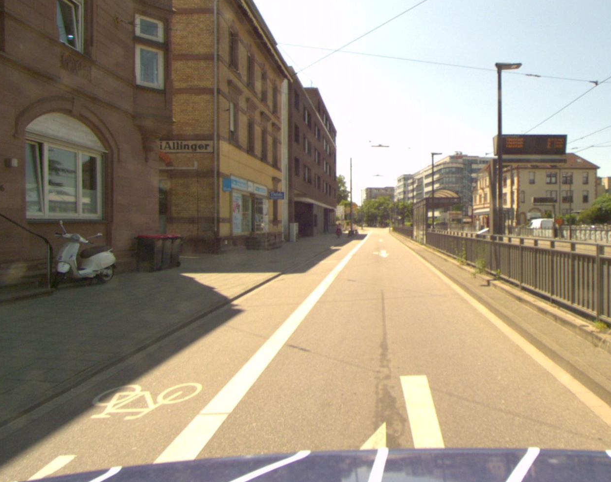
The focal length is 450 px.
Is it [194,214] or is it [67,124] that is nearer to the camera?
[67,124]

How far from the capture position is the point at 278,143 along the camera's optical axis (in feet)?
107

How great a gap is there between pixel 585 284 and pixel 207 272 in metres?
12.1

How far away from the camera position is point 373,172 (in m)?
65.6

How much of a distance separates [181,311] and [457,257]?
864cm

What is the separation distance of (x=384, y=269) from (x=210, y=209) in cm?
964

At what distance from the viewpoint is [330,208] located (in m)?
65.0

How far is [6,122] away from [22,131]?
431 millimetres

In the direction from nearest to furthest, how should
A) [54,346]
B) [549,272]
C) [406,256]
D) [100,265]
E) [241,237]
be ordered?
[549,272] < [54,346] < [100,265] < [406,256] < [241,237]

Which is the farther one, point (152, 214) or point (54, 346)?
point (152, 214)

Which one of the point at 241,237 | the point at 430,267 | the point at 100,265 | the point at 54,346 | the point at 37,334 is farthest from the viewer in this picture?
the point at 241,237

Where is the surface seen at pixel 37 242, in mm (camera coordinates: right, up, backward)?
(-5535, -18, -10738)

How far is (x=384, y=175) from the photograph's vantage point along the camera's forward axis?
65142 millimetres

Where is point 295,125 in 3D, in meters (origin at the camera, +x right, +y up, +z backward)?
(-0.44, 9.80, -38.20)

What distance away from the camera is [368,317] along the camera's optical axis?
7.68 metres

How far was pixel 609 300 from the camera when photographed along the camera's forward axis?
4.34 metres

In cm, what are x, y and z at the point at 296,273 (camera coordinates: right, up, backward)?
(-13, -108, -1516)

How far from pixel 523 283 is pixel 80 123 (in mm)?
10779

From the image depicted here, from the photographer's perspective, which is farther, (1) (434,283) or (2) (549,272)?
(1) (434,283)

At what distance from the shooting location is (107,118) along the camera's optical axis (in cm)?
1271

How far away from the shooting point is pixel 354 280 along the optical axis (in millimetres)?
12499

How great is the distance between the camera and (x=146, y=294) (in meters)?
10.6

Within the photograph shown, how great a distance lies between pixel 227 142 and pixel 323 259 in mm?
7232
